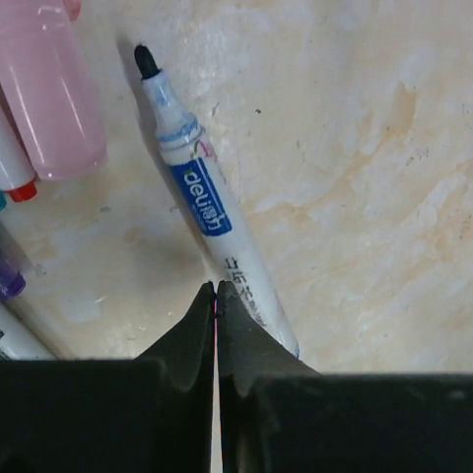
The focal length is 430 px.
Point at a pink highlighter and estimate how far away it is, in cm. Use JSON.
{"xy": [25, 27], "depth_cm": 9.3}
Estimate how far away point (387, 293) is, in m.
0.208
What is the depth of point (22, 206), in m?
0.123
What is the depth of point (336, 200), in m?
0.166
